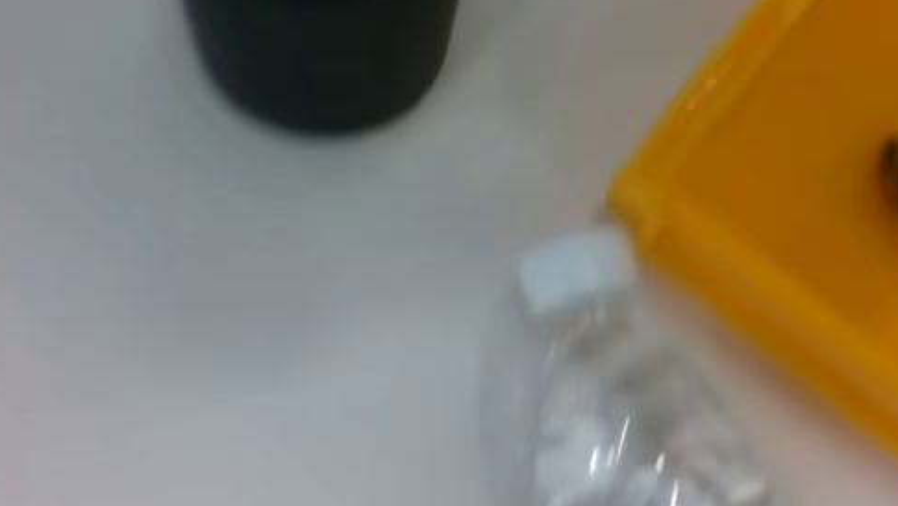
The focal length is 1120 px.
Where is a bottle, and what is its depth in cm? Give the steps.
Position in the image: (637, 486)
Opposite edges: (498, 460), (718, 400)
Size in the image = √((718 - 498)² + (460 - 400)²) = 228 px
True size ≈ 6.7 cm
Depth = focal length · true size / size in the image = 1120 · 6.7 / 228 = 32.9 cm
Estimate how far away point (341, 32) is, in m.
0.26
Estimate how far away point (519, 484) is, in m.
0.31
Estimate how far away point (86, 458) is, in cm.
30.0
